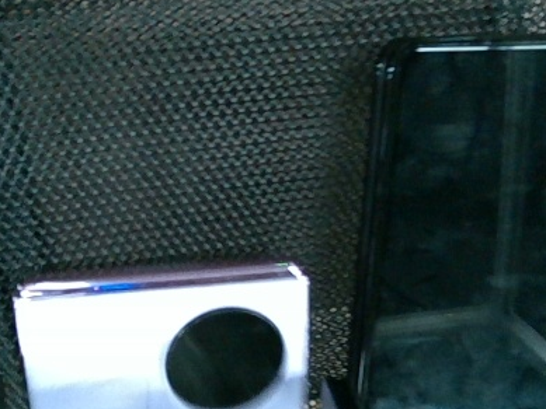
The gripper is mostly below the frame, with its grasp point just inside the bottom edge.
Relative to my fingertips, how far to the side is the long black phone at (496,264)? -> 0.092 meters to the right
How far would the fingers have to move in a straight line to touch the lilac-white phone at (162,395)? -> 0.009 meters
